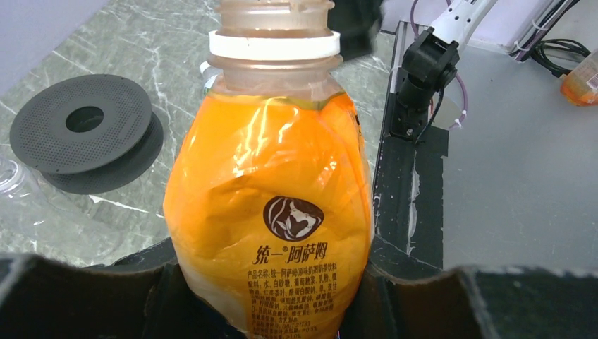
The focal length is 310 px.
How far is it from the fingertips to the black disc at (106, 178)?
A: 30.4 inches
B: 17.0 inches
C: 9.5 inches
B
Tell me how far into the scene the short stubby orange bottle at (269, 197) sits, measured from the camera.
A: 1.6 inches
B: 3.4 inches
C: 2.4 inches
C
